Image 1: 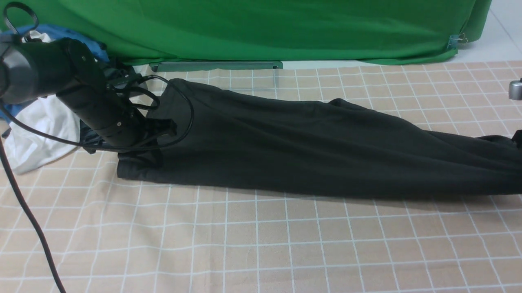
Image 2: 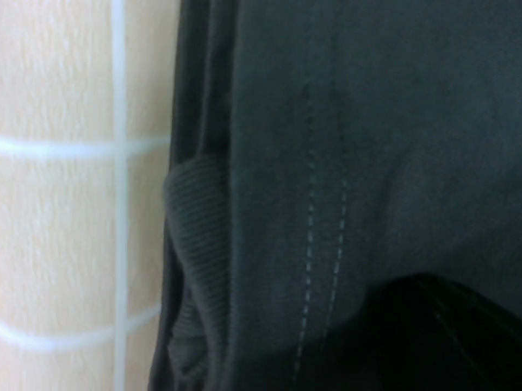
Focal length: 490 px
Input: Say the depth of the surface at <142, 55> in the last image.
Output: 9.1 centimetres
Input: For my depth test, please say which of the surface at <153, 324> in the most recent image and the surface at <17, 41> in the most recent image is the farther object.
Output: the surface at <153, 324> in the most recent image
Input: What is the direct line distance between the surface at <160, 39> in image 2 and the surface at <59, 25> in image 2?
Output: 1.8 centimetres
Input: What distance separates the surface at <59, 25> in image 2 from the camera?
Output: 8.6 centimetres
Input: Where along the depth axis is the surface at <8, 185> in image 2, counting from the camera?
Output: 9.0 centimetres
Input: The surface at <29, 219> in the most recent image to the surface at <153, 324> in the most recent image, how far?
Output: 3.5 centimetres
